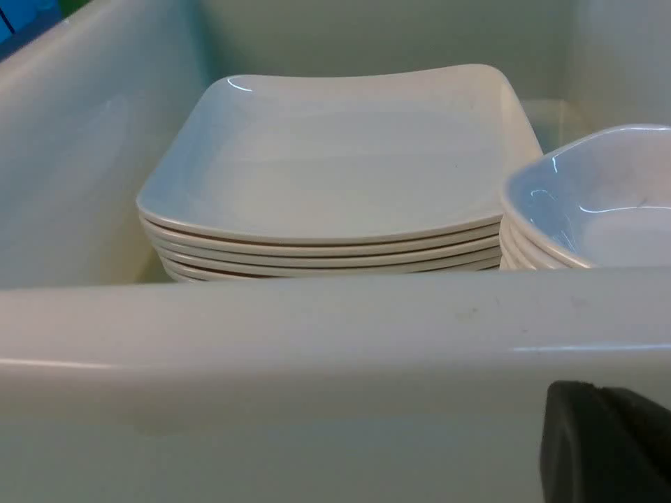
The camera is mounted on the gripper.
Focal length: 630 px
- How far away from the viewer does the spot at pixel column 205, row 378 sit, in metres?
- about 0.141 m
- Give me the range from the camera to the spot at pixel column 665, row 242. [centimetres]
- about 24.4 cm
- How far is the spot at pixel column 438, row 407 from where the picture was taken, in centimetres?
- about 14.0 cm
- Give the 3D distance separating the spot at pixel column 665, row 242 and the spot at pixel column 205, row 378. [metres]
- about 0.191 m
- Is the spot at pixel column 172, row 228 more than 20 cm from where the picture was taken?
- yes
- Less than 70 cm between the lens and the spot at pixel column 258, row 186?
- yes
